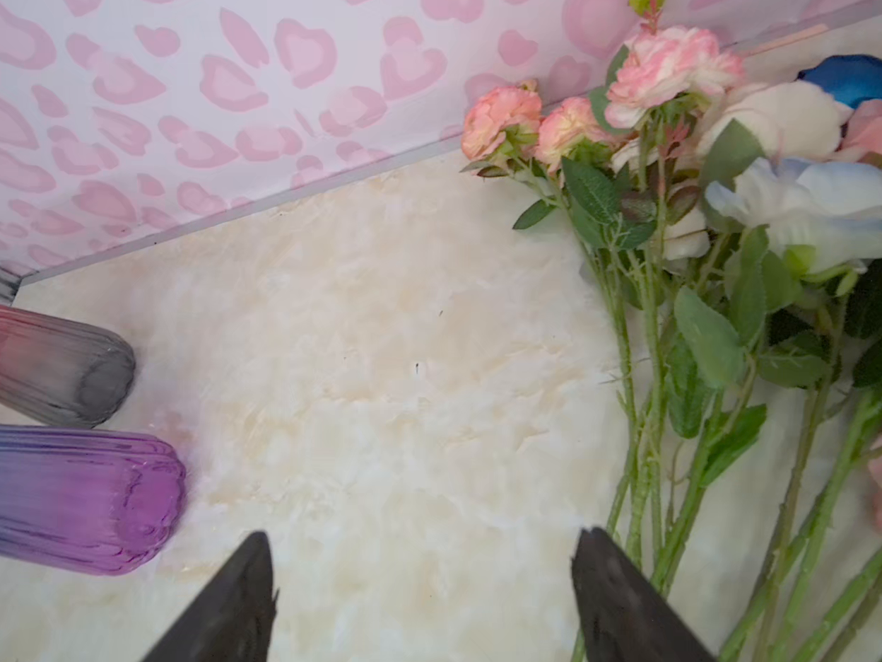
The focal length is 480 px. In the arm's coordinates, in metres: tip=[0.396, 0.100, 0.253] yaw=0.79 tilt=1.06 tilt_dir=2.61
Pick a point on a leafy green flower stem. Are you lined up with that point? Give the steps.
Leafy green flower stem: pixel (861, 594)
Spot straight below the gripper: (576, 576)
Gap right in the picture: about 0.128 m
Gap up in the picture: about -0.010 m
Picture right, in the arm's axes = (cos(yaw), sin(yaw)) = (cos(0.79), sin(0.79)) = (0.704, 0.710)
Picture up, in the arm's axes = (-sin(yaw), cos(yaw)) = (-0.710, 0.704)
Move = gap right * picture right + gap up * picture up = 0.128 * (0.704, 0.710) + (-0.010) * (-0.710, 0.704) = (0.097, 0.084) m
New position = tip + move = (0.396, 0.100) + (0.097, 0.084) = (0.493, 0.184) m
Length of the move = sqrt(0.097^2 + 0.084^2) = 0.128 m
Lined up (within 0.02 m)? 0.128 >= 0.02, so no
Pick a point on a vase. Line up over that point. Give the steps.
Vase: pixel (60, 497)
Spot straight below the gripper: (576, 576)
Gap right in the picture: about -0.355 m
Gap up in the picture: about 0.053 m
Picture right, in the arm's axes = (cos(yaw), sin(yaw)) = (cos(0.79), sin(0.79)) = (0.704, 0.710)
Picture up, in the arm's axes = (-sin(yaw), cos(yaw)) = (-0.710, 0.704)
Move = gap right * picture right + gap up * picture up = -0.355 * (0.704, 0.710) + 0.053 * (-0.710, 0.704) = (-0.288, -0.215) m
New position = tip + move = (0.396, 0.100) + (-0.288, -0.215) = (0.108, -0.115) m
Length of the move = sqrt((-0.288)^2 + (-0.215)^2) = 0.359 m
Lined up already (within 0.02 m)? 0.359 >= 0.02, so no
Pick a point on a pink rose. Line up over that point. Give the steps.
Pink rose: pixel (677, 61)
Spot straight below the gripper: (576, 576)
Gap right in the picture: about 0.117 m
Gap up in the picture: about 0.248 m
Picture right, in the arm's axes = (cos(yaw), sin(yaw)) = (cos(0.79), sin(0.79)) = (0.704, 0.710)
Picture up, in the arm's axes = (-sin(yaw), cos(yaw)) = (-0.710, 0.704)
Move = gap right * picture right + gap up * picture up = 0.117 * (0.704, 0.710) + 0.248 * (-0.710, 0.704) = (-0.094, 0.258) m
New position = tip + move = (0.396, 0.100) + (-0.094, 0.258) = (0.302, 0.358) m
Length of the move = sqrt((-0.094)^2 + 0.258^2) = 0.275 m
Lined up already (within 0.02 m)? 0.275 >= 0.02, so no
